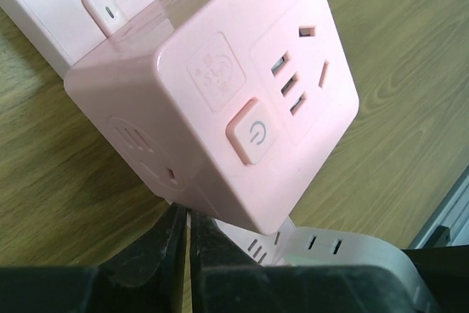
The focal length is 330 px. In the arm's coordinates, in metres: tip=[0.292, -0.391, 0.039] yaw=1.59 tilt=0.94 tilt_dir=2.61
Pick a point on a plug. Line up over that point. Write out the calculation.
Plug: pixel (217, 84)
Spot straight below the gripper: (160, 197)
Offset right in the picture ≈ -0.030 m (measured parallel to the ground, though from here the point appears right of the landing spot)
Offset up in the picture ≈ 0.046 m
Picture right, in the arm's axes = (cos(yaw), sin(yaw)) = (cos(1.59), sin(1.59)) = (-0.019, 1.000)
Picture up, in the arm's axes = (-sin(yaw), cos(yaw)) = (-1.000, -0.019)
Move = offset right × picture right + offset up × picture up = -0.030 × (-0.019, 1.000) + 0.046 × (-1.000, -0.019) = (-0.045, -0.031) m
Target = tip + move = (0.292, -0.391) + (-0.045, -0.031) = (0.247, -0.422) m
Length of the move = √((-0.045)² + (-0.031)²) = 0.055 m
Lined up before the move (within 0.02 m)? 0.055 ≥ 0.02, so no
